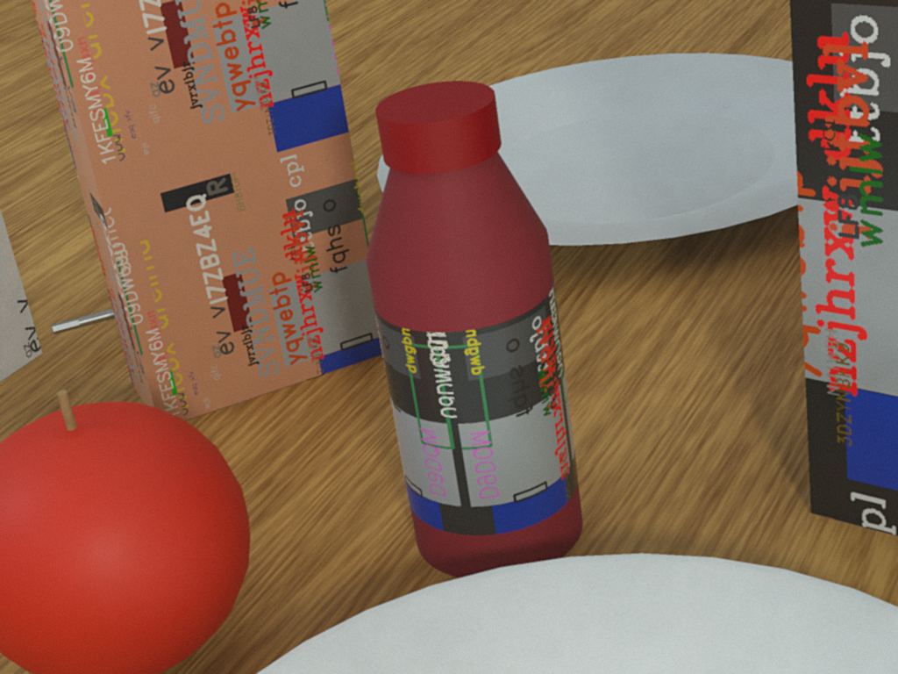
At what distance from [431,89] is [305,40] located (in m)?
0.111

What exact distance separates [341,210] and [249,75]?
0.057 metres

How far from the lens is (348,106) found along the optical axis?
801 millimetres

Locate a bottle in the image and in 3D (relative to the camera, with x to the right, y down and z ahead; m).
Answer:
[470, 338], at (0.005, 0.000, 0.398)

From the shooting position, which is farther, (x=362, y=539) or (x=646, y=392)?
(x=646, y=392)

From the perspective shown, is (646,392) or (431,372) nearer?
(431,372)

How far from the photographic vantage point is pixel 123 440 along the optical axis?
39.2 centimetres

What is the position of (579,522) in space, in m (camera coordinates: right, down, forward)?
(0.036, 0.052, 0.444)

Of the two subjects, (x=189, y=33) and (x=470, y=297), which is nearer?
(x=470, y=297)

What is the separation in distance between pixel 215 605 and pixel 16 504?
2.17 inches

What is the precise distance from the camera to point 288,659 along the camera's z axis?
0.375m

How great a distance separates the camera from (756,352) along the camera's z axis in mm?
523

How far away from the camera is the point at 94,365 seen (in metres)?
0.582

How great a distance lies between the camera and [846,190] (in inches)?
15.18

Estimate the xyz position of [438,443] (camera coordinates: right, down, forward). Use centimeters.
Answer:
(-0.3, 2.8, 41.5)

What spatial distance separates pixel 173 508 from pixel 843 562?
17.4 cm

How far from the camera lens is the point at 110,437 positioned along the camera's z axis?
392 mm

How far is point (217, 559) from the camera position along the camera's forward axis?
0.393 metres
